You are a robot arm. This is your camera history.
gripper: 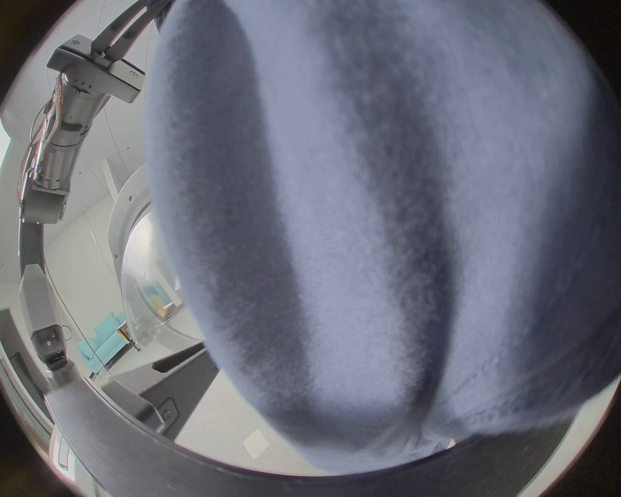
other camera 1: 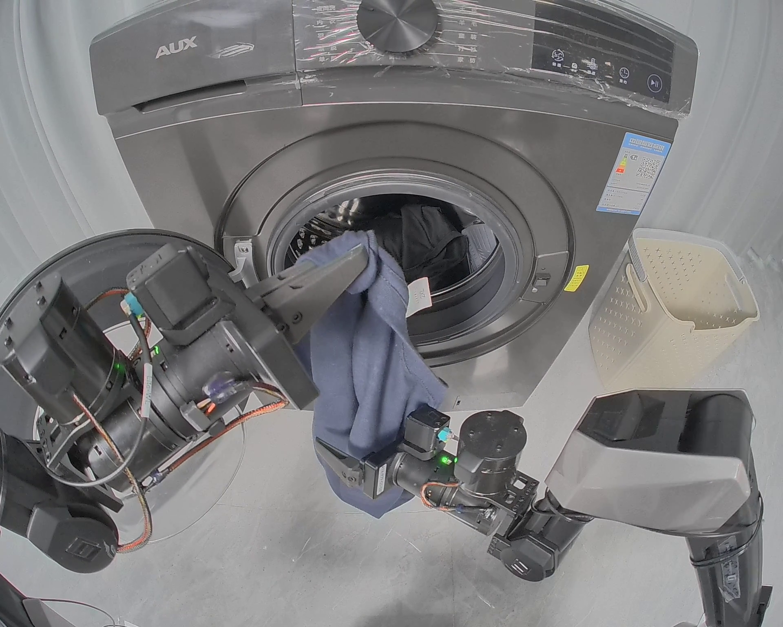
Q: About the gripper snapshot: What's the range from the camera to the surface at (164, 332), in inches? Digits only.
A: 10.0
